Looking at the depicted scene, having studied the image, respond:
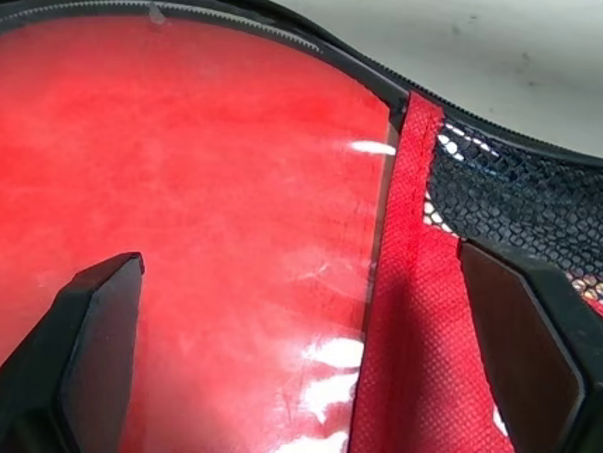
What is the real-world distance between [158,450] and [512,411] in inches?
2.17

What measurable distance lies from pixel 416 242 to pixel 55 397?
68 millimetres

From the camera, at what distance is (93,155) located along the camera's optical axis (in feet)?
0.341

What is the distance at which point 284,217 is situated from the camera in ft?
0.342

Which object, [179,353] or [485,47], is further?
[485,47]

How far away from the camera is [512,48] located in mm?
151

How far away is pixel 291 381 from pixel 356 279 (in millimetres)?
22

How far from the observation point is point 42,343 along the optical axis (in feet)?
0.229

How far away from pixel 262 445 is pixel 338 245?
0.123 ft

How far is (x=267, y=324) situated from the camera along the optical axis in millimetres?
96

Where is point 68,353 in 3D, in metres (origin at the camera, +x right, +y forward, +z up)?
(-0.030, 0.068, -0.016)

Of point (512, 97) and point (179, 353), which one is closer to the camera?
point (179, 353)

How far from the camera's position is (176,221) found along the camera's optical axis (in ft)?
0.331

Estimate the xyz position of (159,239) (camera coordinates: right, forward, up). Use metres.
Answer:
(-0.026, 0.099, -0.002)

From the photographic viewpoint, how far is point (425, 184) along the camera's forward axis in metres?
0.110

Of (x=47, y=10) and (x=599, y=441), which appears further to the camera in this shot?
(x=47, y=10)

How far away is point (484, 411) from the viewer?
9.3 cm
